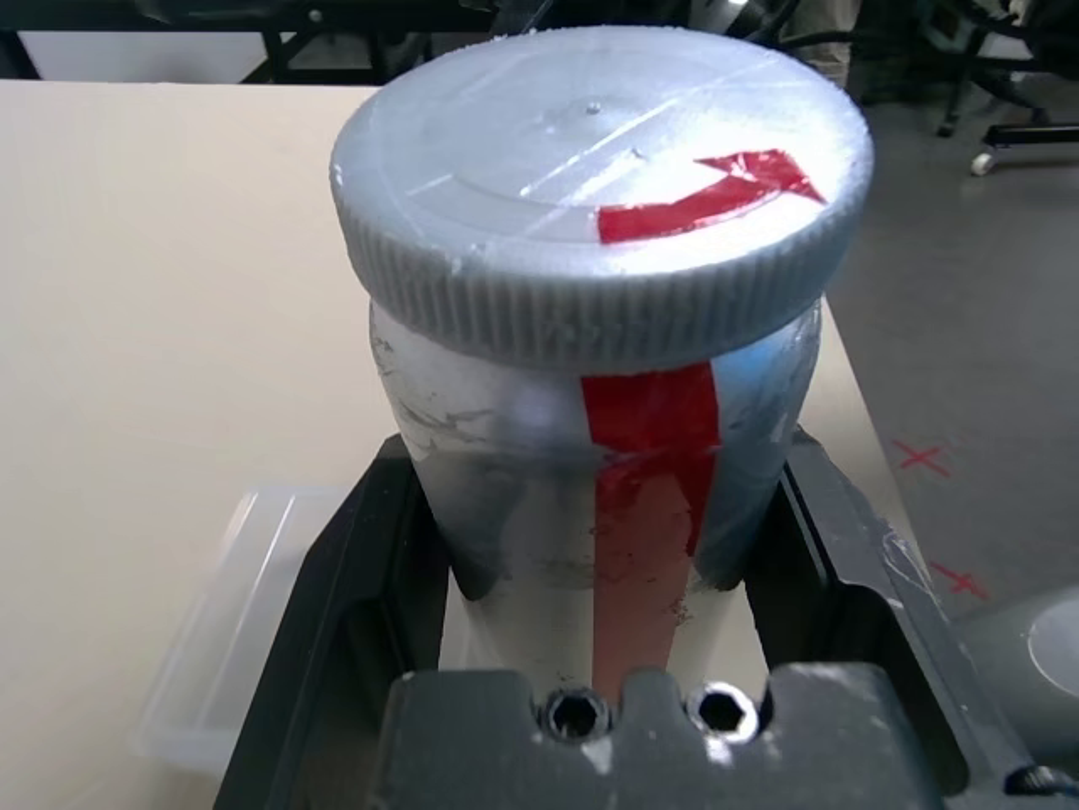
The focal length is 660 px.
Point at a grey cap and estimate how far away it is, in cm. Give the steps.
Position in the image: (590, 201)
Opposite edges: (336, 199), (862, 199)
Size in pixels = 862 - 336 = 526 px
True size: about 5.4 cm
Depth = focal length * true size / size in pixels = 660 * 5.4 / 526 = 6.8 cm
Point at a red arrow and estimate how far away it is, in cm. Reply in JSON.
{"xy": [759, 176], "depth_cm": 6.7}
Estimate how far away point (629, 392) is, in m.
0.07
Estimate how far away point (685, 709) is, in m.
0.07
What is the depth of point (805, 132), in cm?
7.1
